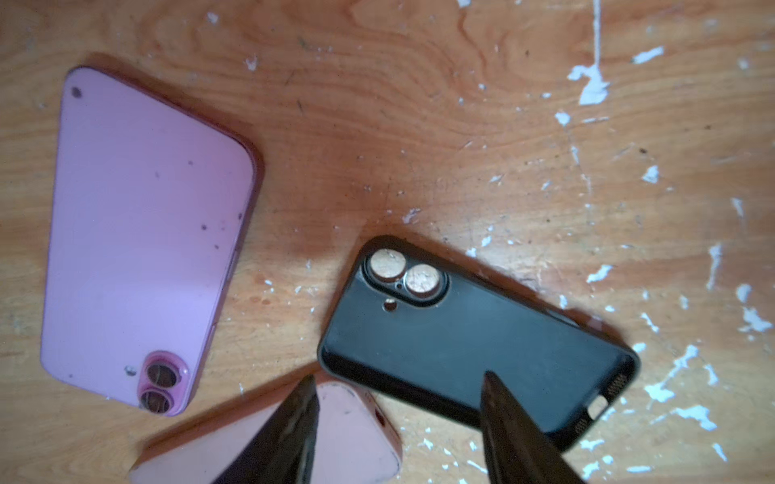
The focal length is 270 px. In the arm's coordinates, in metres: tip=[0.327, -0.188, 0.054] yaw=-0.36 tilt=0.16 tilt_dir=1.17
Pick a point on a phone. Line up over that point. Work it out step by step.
Phone: pixel (157, 182)
Where the gripper would land: (390, 319)
Gap right in the picture: about -0.093 m
Gap up in the picture: about 0.062 m
Picture right, in the arm's axes = (cos(yaw), sin(yaw)) = (cos(-0.36), sin(-0.36)) = (0.936, -0.352)
Picture up, in the arm's axes = (-sin(yaw), cos(yaw)) = (0.352, 0.936)
Move = gap right * picture right + gap up * picture up = -0.093 * (0.936, -0.352) + 0.062 * (0.352, 0.936) = (-0.065, 0.091) m
Target = tip + move = (0.327, -0.188) + (-0.065, 0.091) = (0.262, -0.097) m
Length of the move = sqrt((-0.065)^2 + 0.091^2) = 0.112 m
Lined up already (within 0.02 m)? 0.112 >= 0.02, so no
